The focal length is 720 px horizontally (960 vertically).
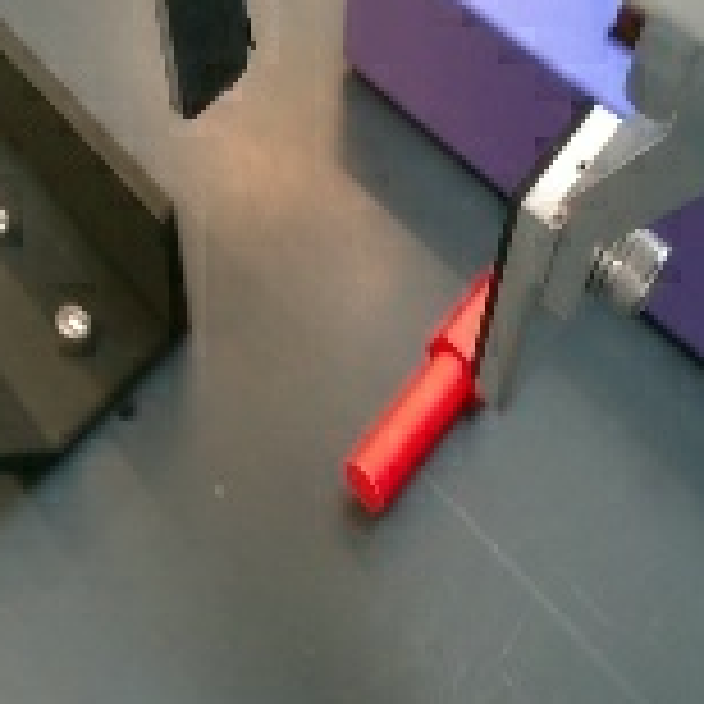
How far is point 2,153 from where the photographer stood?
27.3cm

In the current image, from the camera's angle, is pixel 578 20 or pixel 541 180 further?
pixel 578 20

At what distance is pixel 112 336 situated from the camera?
23.9cm

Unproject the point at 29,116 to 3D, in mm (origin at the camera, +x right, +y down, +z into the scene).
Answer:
(-115, -63, 247)

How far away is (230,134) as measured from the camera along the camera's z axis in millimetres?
295

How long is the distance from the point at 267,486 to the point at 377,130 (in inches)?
5.19

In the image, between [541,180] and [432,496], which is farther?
[432,496]

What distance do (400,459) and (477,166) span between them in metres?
0.112

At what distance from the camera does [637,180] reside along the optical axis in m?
0.096

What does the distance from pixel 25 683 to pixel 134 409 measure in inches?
2.84

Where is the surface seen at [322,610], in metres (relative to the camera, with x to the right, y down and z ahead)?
(-0.009, 0.058, 0.211)

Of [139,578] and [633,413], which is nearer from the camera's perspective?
[139,578]

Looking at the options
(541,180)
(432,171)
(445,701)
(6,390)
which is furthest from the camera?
(432,171)

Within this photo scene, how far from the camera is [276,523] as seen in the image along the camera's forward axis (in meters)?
0.222

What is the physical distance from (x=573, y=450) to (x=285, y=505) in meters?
0.096

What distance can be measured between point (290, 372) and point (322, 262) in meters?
0.039

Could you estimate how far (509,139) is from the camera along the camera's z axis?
271mm

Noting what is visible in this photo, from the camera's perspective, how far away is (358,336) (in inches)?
10.04

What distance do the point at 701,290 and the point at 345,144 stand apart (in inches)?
5.47

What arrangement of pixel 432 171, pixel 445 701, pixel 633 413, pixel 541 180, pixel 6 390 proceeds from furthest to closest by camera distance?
pixel 432 171 → pixel 633 413 → pixel 6 390 → pixel 445 701 → pixel 541 180

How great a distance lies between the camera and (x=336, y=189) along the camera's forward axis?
285mm

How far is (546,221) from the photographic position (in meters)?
0.105

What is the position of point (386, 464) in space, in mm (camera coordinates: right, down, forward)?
(10, 25, 215)
